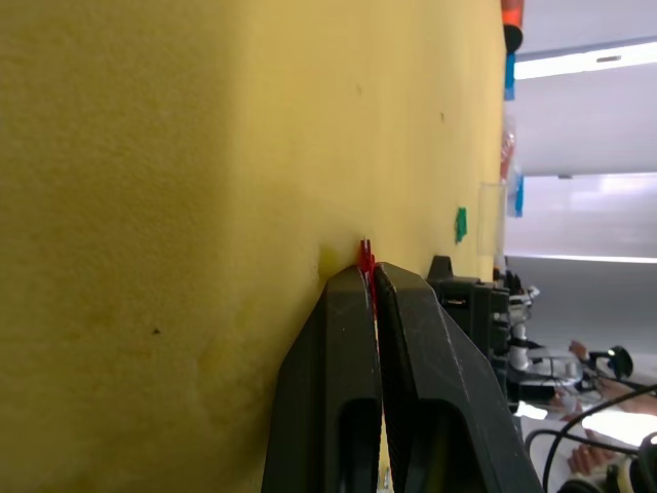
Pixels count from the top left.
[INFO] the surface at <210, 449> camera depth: 6.3 centimetres
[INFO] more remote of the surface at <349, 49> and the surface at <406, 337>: the surface at <349, 49>
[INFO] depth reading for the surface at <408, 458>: 6.3 centimetres
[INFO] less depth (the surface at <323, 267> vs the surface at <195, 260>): the surface at <195, 260>
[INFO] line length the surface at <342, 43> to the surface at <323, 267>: 5.2 centimetres
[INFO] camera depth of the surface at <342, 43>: 9.3 centimetres
